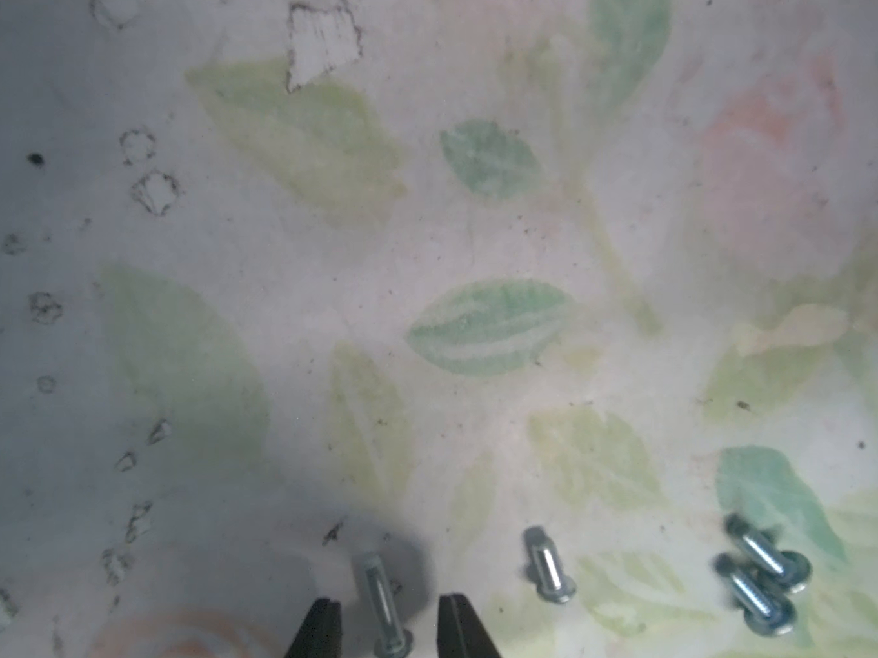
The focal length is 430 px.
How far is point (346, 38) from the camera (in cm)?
8.5
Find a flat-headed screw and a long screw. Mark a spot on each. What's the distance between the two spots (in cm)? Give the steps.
Flat-headed screw: at (557, 586), depth ≈ 10.7 cm
Long screw: at (393, 645), depth ≈ 10.5 cm
Offset across the image ≈ 4.2 cm
Depth offset = 10.7 − 10.5 = 0.2 cm
Distance = √(offset across the image² + depth offset²) = √(4.2² + 0.2²) = 4.2 cm
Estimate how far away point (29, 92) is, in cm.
8.1
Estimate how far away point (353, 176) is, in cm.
8.9
